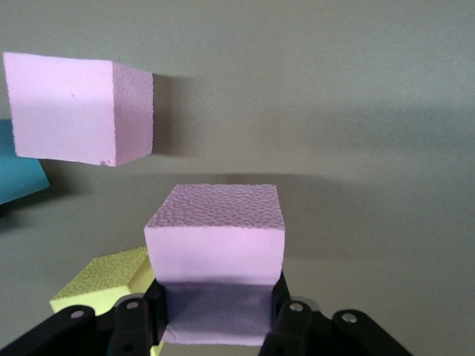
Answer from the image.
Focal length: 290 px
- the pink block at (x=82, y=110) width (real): 5.8 centimeters.
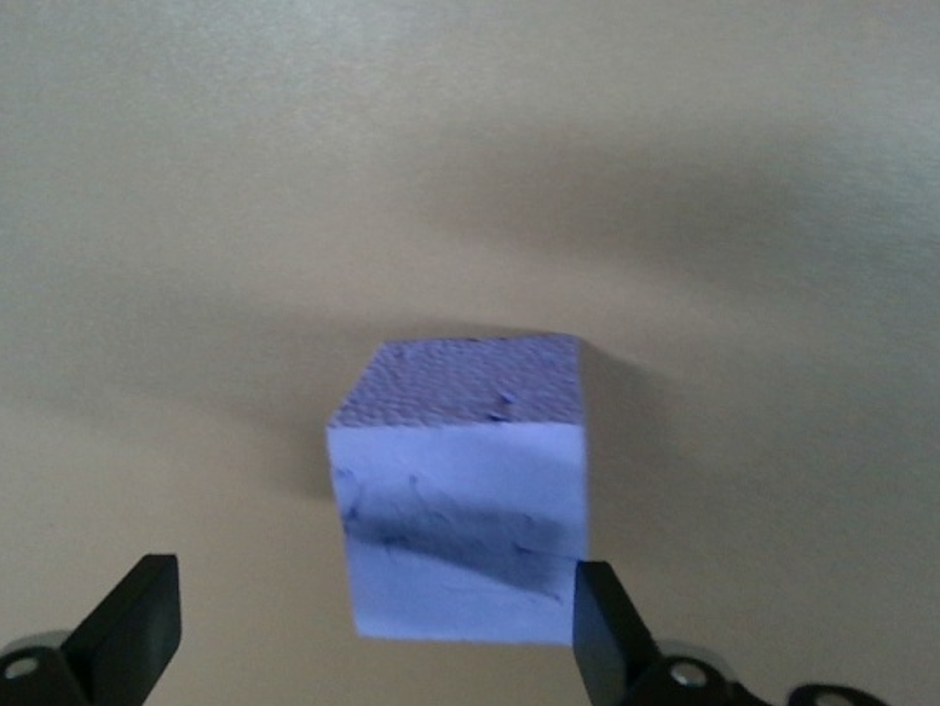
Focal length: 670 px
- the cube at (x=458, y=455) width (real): 5.9 centimeters.
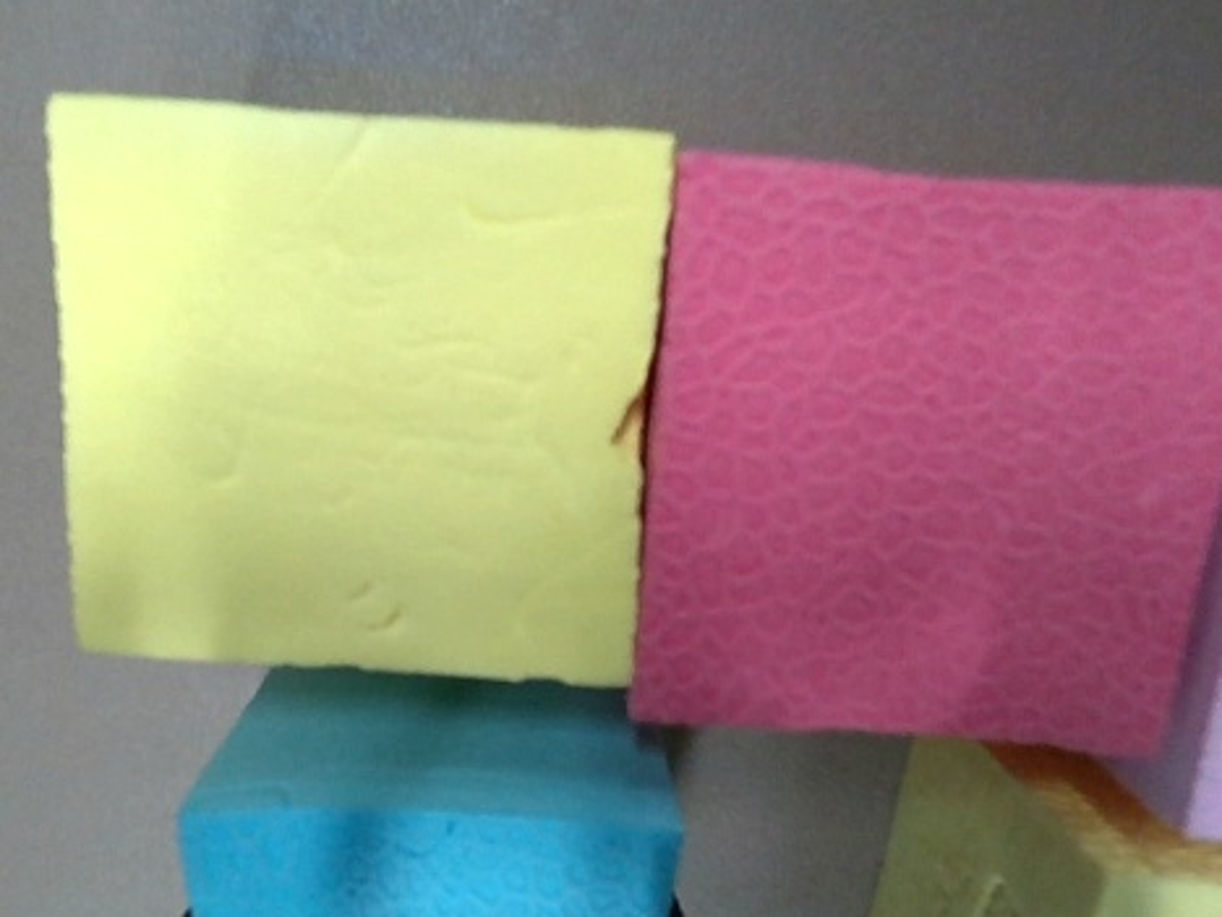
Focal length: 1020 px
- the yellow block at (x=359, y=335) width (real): 5.9 centimeters.
